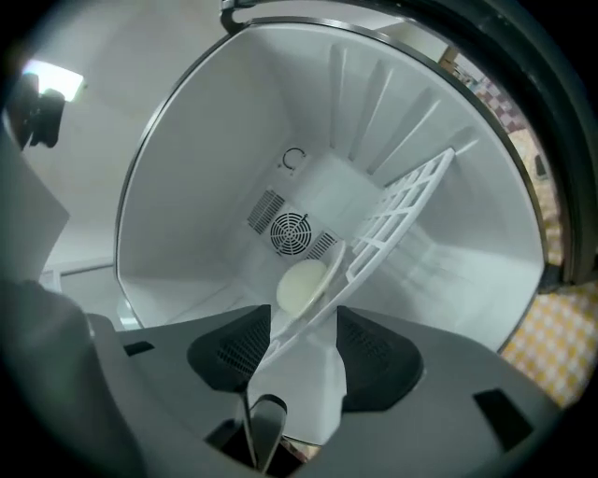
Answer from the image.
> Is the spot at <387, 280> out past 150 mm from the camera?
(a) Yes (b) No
(a) Yes
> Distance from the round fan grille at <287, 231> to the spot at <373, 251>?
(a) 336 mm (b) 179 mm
(b) 179 mm
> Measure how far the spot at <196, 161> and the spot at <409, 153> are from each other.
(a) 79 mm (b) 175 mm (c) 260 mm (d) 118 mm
(c) 260 mm
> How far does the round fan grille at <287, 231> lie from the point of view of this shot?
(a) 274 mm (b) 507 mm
(a) 274 mm
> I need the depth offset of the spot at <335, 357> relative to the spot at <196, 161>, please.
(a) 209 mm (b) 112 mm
(b) 112 mm
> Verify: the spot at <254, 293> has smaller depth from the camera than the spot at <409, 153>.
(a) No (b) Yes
(a) No
